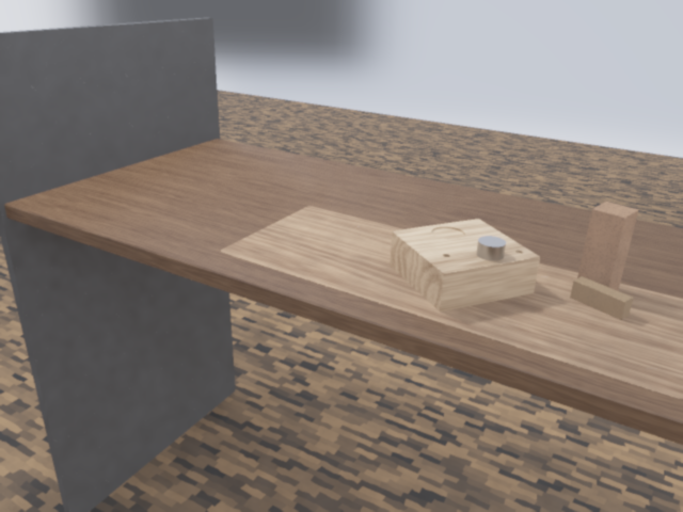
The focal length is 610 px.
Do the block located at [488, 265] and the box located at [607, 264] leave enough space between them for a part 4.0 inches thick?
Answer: Nope.
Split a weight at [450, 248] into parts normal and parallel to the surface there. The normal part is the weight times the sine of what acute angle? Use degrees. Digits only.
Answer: 90
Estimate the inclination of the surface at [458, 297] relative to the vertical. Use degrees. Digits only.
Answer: 0
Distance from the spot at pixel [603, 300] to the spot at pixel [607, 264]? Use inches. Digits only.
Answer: 2.1
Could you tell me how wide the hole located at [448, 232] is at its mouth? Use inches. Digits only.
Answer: 2.0
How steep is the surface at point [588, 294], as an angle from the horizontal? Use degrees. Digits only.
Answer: 90
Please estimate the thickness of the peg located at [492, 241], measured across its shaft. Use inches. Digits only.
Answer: 1.5
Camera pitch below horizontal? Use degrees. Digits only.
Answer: 25
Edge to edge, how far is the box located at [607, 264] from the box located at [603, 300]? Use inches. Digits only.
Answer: 0.3
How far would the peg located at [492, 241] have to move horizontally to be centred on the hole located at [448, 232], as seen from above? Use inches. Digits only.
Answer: 3.5
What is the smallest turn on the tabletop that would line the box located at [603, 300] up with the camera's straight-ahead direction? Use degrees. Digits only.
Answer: 40
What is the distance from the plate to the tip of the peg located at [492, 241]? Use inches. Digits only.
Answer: 0.8
